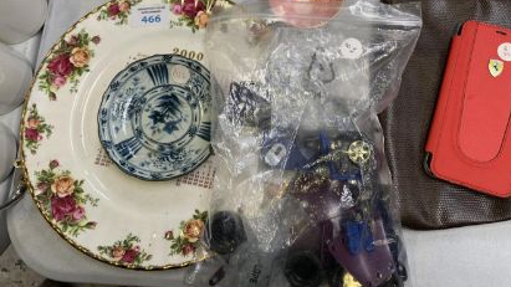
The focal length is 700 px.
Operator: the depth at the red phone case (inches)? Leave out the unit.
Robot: 25.3
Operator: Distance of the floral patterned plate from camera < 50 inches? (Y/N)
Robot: Y
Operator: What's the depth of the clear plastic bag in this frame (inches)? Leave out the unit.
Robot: 24.4
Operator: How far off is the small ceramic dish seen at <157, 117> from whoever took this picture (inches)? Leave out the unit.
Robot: 25.4
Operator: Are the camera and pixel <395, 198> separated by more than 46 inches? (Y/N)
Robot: N
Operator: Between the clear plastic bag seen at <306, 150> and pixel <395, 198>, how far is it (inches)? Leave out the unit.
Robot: 3.6
